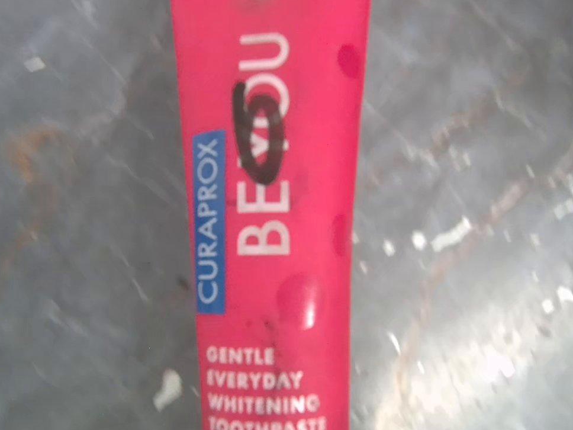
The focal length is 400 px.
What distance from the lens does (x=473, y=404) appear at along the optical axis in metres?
0.120

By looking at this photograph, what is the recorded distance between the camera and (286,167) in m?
0.075

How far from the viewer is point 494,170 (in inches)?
4.98

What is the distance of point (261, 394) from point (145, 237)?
0.233 feet

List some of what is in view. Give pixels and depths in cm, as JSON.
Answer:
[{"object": "black scribble", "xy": [257, 135], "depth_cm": 7.6}]

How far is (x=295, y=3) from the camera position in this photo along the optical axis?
0.081m

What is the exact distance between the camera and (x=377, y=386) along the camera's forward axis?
12.1 cm

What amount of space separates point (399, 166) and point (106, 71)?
9.7cm

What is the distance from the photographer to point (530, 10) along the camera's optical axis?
13.0cm

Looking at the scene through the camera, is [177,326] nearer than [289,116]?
No

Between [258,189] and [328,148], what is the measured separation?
0.015 m

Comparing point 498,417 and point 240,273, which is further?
point 498,417

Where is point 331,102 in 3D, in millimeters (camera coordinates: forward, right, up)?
(78, 9, 20)

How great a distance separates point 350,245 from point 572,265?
0.286 feet

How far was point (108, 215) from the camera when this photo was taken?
0.408 feet

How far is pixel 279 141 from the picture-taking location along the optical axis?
0.247ft

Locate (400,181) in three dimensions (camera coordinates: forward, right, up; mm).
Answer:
(126, 35, 9)
